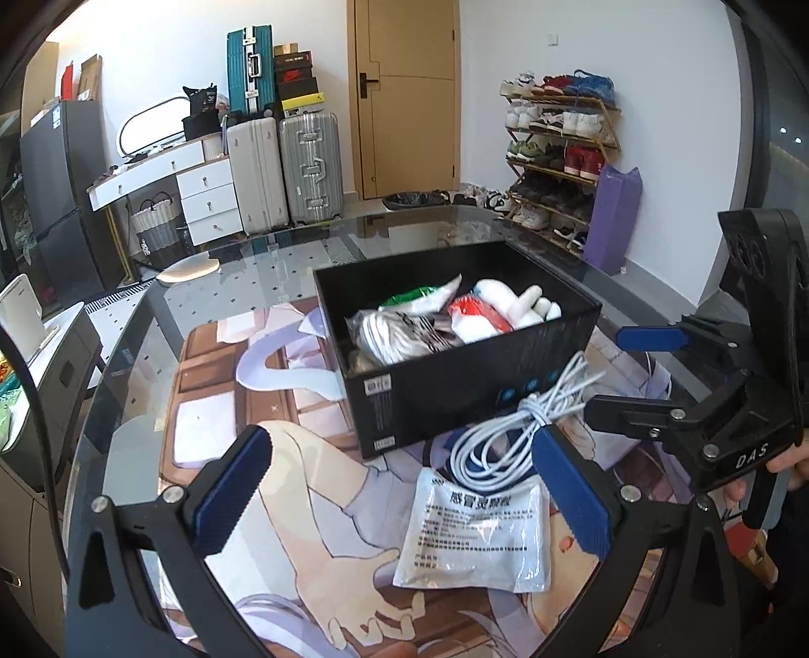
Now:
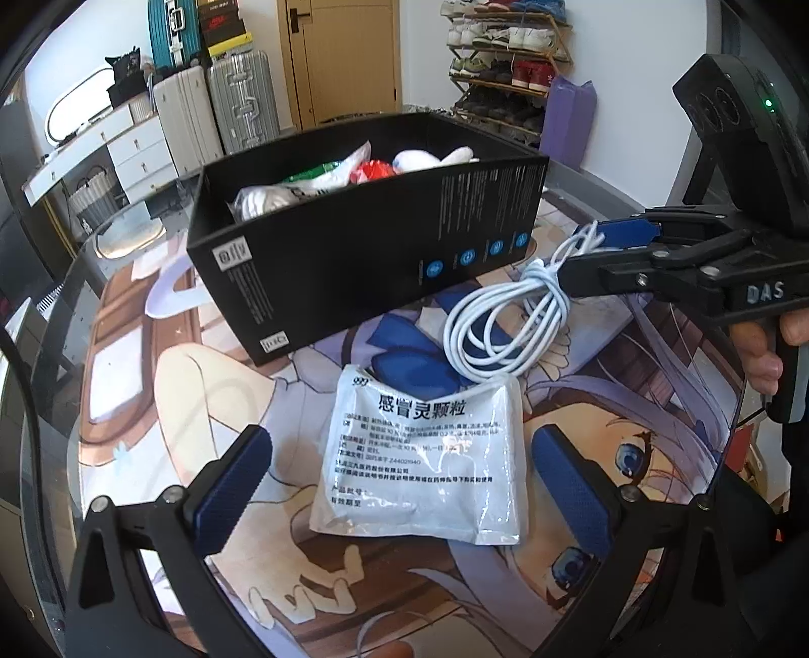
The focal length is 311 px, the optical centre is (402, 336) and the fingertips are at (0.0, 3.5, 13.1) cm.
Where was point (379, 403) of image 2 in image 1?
[451, 497]
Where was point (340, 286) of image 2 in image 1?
[440, 408]
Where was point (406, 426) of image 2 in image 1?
[469, 513]
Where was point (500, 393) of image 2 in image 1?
[535, 490]
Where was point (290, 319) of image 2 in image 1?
[399, 428]
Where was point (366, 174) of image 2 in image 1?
[461, 310]
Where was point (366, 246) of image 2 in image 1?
[468, 382]
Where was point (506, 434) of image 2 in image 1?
[538, 518]
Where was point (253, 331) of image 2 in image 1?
[372, 434]
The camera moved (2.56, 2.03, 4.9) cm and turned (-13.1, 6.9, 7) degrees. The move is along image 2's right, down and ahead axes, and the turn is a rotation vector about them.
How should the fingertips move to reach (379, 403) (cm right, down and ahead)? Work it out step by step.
Same point in image 1: (451, 497)
Lens distortion: too large to triangulate
Estimated depth ≈ 12.0 cm
Right of the camera = (x - centre x) * depth / focal length = (379 - 402) * 12.0 / 311 = -0.9 cm
Down from the camera = (y - centre y) * depth / focal length = (403 - 336) * 12.0 / 311 = 2.6 cm
From the fingertips = (right, down, depth) - fingertips = (-0.9, 2.6, 12.0) - (0.0, 3.5, 13.1) = (-0.9, -0.9, -1.1) cm
Between the fingers? maybe
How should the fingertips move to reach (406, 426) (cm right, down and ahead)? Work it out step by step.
Same point in image 1: (469, 513)
Lens distortion: too large to triangulate
Estimated depth ≈ 11.7 cm
Right of the camera = (x - centre x) * depth / focal length = (406 - 402) * 11.7 / 311 = 0.2 cm
Down from the camera = (y - centre y) * depth / focal length = (426 - 336) * 11.7 / 311 = 3.4 cm
From the fingertips = (right, down, depth) - fingertips = (0.2, 3.4, 11.7) - (0.0, 3.5, 13.1) = (0.2, -0.1, -1.4) cm
Between the fingers? yes
